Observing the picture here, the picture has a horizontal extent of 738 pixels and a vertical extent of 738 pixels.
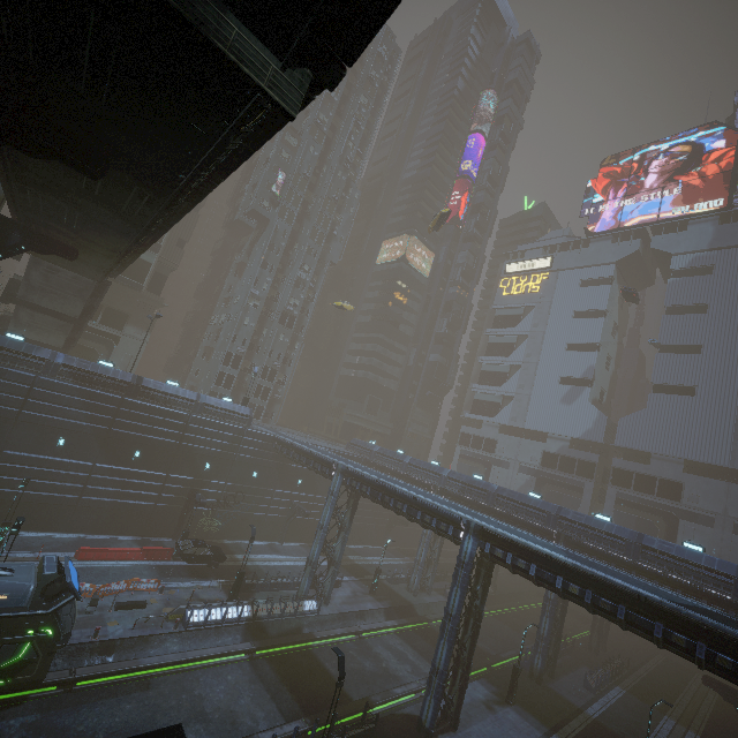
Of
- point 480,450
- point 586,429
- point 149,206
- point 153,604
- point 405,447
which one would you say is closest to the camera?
point 149,206

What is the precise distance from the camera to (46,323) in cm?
3444

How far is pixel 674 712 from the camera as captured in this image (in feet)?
106

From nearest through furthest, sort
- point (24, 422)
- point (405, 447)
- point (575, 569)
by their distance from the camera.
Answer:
point (575, 569), point (24, 422), point (405, 447)

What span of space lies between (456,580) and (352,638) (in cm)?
1380

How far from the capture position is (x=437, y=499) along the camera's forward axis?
1063 inches

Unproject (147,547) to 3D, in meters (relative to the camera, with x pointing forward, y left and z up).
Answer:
(30.81, 18.54, -14.88)

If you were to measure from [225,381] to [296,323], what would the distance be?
1523cm

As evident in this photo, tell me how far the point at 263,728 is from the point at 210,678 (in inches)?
174

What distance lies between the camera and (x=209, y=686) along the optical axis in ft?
69.2

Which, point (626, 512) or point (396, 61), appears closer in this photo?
point (626, 512)

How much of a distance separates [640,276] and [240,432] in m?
71.1

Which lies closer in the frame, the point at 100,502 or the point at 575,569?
the point at 575,569

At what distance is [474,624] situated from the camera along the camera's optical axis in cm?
2309

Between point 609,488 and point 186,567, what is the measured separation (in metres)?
53.6

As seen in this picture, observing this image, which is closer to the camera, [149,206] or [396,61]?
[149,206]

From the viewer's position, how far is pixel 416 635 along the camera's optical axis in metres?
34.2

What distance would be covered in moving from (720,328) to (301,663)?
62.3 meters

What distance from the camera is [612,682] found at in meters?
34.5

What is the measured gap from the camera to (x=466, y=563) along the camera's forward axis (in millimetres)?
22156

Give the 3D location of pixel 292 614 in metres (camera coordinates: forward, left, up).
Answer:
(28.92, 6.01, -19.21)

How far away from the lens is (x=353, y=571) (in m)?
42.1

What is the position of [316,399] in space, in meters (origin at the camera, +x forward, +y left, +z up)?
(75.19, 10.69, -6.23)
